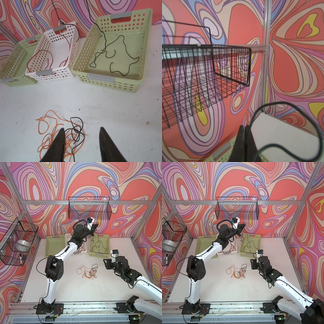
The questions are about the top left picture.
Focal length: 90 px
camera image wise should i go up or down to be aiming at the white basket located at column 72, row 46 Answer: Up.
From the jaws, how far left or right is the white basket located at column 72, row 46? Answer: Left by 1 inch.
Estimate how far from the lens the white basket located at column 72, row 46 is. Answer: About 15 inches.
